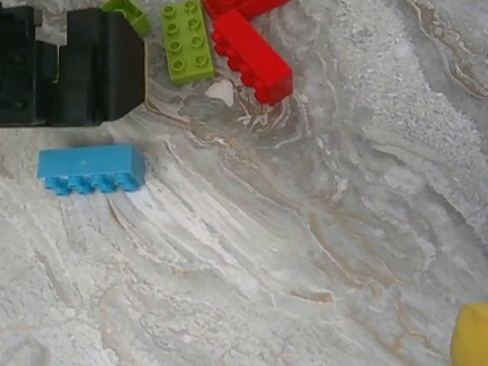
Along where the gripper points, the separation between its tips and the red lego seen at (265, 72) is 24.5 cm.
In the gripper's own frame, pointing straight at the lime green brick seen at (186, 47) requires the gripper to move down.
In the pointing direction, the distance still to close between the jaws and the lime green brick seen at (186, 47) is 29.5 cm.
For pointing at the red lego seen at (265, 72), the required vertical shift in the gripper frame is down.
